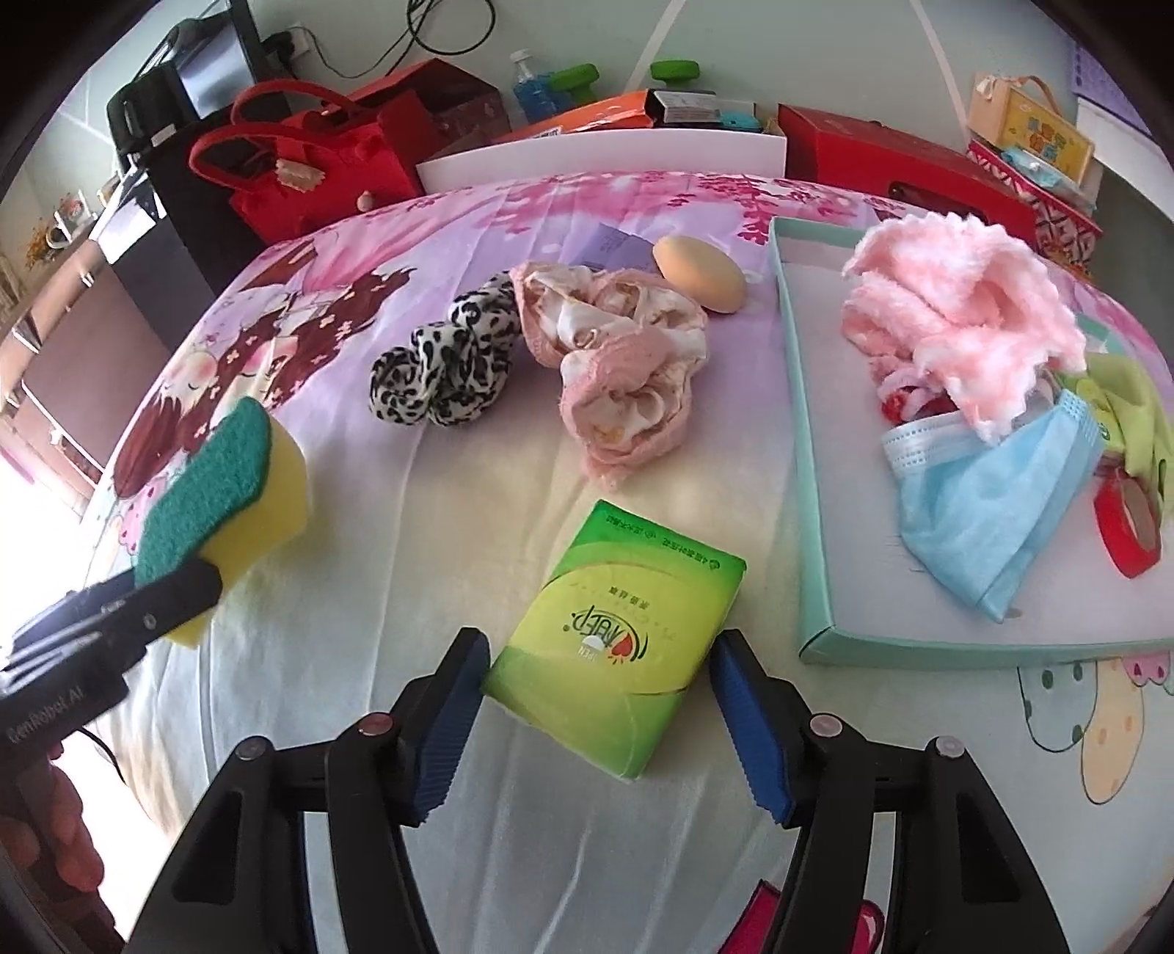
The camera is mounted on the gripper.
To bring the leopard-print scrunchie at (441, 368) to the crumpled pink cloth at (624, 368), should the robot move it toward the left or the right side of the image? right
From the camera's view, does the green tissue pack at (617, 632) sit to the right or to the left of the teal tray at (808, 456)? left
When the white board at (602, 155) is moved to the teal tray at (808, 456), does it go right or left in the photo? right
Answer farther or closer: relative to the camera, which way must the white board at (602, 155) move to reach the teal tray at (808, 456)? closer
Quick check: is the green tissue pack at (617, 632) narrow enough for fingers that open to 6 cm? yep
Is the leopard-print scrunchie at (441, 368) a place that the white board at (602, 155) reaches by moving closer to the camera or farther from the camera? closer
